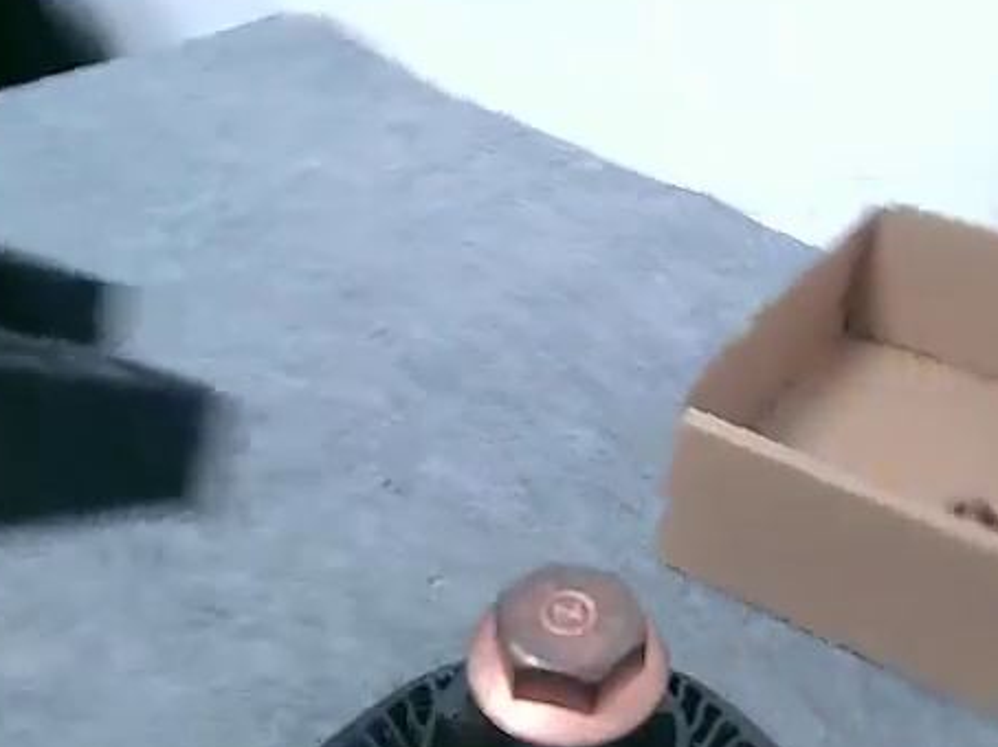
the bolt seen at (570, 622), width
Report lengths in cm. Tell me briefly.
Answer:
I'd estimate 1.7 cm.
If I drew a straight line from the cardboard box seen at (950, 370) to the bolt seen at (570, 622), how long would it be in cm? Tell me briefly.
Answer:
About 37.1 cm, straight-line.
